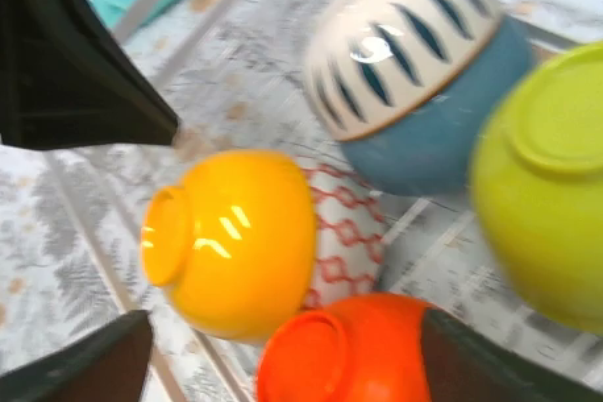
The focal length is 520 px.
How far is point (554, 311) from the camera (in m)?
0.218
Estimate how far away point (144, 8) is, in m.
0.553
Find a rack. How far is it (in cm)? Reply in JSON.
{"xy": [229, 78], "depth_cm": 47.4}
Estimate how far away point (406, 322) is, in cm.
20.8
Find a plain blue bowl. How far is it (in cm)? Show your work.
Pixel: (416, 156)
Edges: (374, 186), (533, 65)
Apparent size = sqrt((533 - 374)^2 + (186 - 65)^2) = 200 px
True size: about 9.9 cm
Distance = focal length * true size / apparent size = 520 * 9.9 / 200 = 25.7 cm
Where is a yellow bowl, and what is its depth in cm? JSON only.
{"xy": [593, 162], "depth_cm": 16.6}
